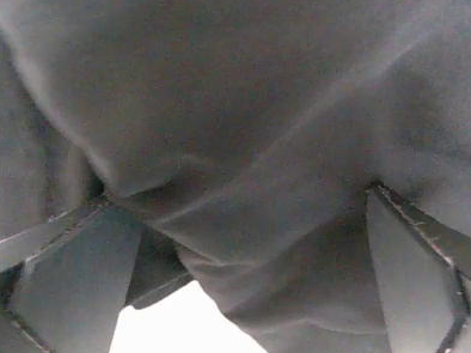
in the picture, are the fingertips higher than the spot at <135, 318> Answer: yes
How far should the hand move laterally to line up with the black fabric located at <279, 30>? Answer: right: 0.8 cm
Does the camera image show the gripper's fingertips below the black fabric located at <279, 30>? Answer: yes
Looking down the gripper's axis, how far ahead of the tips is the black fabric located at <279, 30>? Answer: approximately 0.8 cm
